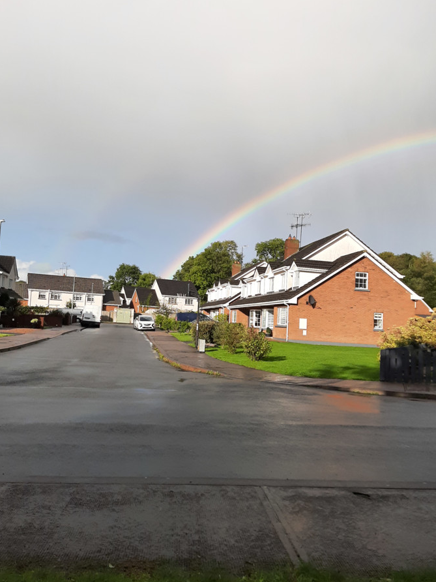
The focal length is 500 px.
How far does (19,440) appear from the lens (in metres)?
7.12

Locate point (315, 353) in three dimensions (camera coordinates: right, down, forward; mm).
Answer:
(4954, 3190, 25212)

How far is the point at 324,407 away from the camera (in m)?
11.0

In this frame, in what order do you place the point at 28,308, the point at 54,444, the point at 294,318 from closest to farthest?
1. the point at 54,444
2. the point at 294,318
3. the point at 28,308

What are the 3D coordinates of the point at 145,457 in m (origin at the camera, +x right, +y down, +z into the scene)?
(-0.93, 2.15, 6.49)

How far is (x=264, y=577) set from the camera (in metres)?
3.45

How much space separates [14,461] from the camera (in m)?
6.09

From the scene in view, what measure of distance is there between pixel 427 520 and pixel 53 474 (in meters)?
3.92

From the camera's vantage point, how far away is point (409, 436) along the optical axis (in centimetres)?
836

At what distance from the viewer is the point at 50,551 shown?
3785 mm

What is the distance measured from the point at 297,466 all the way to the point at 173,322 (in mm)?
53058

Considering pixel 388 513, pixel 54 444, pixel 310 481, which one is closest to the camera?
pixel 388 513

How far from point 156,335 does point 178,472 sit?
130 ft

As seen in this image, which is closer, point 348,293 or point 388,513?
point 388,513

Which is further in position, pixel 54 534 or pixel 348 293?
pixel 348 293

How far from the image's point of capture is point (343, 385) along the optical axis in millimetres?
14196

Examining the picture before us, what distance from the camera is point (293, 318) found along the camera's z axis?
35.7m

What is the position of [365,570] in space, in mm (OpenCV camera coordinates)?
(1087, 2051, 3678)

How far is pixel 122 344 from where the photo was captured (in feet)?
105

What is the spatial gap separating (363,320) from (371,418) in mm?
27709

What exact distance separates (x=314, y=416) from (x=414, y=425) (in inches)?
74.2

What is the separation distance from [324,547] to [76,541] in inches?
77.7

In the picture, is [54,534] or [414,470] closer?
[54,534]
